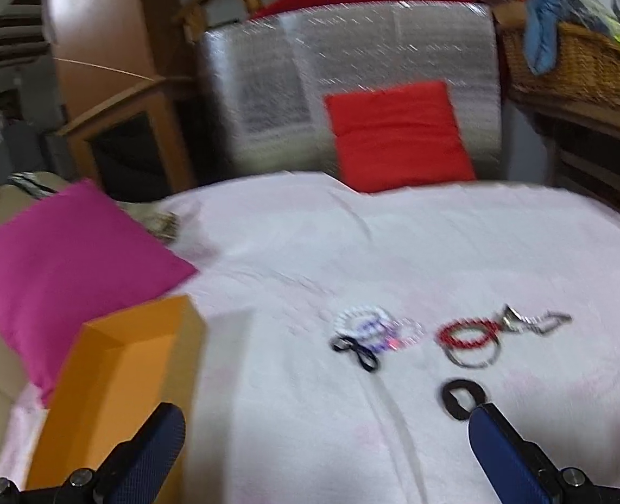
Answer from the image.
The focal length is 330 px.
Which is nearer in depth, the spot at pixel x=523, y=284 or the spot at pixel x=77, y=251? the spot at pixel x=523, y=284
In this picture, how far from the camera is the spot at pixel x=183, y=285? 0.616 metres
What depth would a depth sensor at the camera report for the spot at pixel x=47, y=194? 0.757 metres
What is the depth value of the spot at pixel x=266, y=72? 1.030 metres
